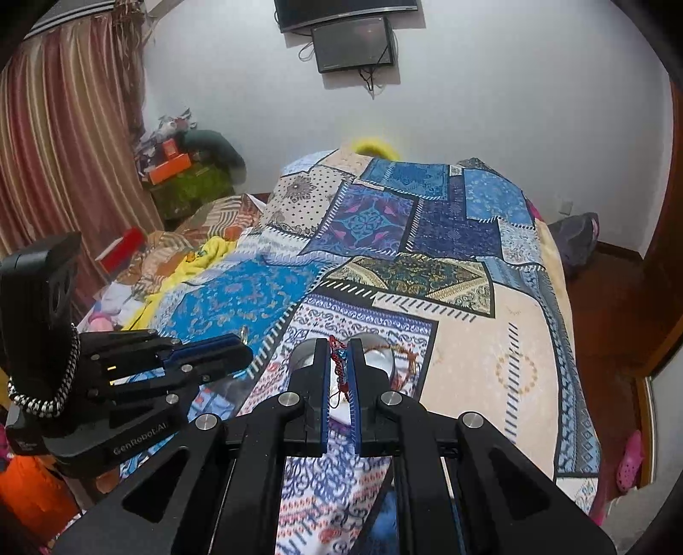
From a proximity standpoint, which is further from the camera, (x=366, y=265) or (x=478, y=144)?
(x=478, y=144)

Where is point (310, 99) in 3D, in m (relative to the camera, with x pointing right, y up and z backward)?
(-0.123, 1.026, -1.222)

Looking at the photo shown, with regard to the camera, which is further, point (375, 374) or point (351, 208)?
point (351, 208)

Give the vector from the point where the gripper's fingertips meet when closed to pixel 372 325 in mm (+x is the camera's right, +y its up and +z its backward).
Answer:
(45, -14, -177)

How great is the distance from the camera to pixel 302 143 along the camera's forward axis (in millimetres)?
1434

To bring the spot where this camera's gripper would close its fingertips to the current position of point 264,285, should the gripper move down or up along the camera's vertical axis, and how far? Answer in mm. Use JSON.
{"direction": "up", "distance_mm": 32}

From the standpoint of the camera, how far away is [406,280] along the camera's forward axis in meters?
0.353

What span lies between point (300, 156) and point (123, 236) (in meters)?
1.133

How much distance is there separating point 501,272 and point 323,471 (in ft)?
1.296

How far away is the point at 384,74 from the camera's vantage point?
1.005 meters

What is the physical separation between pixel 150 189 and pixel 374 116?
1.527 meters

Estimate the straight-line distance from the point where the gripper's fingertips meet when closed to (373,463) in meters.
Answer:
0.131

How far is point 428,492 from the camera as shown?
4.1 centimetres

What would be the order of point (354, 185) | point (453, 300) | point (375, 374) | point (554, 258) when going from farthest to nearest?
point (354, 185) > point (554, 258) > point (453, 300) > point (375, 374)

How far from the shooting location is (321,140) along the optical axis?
138.6cm

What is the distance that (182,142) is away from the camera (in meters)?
1.273

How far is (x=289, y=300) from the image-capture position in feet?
1.212

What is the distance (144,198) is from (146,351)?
6.332 ft

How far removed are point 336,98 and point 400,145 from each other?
437mm

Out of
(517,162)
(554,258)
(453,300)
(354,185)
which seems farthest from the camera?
(517,162)

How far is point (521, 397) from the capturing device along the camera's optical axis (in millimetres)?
201

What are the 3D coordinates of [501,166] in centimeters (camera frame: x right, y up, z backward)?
(90.6, 62.2, -110.8)

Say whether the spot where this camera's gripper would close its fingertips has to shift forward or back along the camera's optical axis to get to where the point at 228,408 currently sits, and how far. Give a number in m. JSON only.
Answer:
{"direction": "forward", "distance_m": 0.114}

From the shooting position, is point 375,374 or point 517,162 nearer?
point 375,374

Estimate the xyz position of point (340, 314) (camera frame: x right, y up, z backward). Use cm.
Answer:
(1.0, -3.9, -31.8)

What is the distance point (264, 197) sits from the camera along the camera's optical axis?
104.2 centimetres

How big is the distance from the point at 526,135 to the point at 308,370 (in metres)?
1.524
